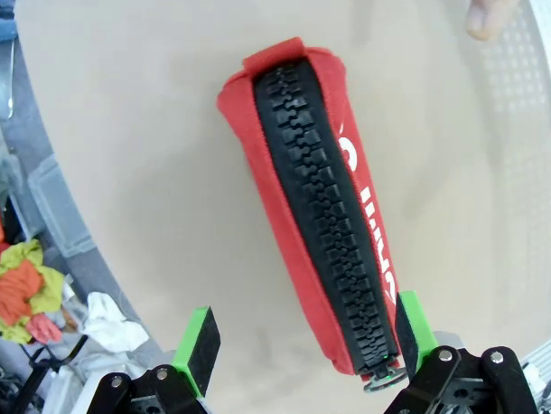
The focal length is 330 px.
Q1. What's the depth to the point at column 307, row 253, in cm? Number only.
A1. 14.3

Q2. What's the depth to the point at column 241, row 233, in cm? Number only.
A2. 24.4

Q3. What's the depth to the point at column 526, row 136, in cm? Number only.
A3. 22.8

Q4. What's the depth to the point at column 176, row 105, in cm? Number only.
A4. 21.5

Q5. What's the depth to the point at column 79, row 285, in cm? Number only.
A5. 125.2

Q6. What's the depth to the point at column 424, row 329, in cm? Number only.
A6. 9.7

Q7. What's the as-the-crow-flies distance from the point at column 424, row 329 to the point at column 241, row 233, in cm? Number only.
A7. 16.7

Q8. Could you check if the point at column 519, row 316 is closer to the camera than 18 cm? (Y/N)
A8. N

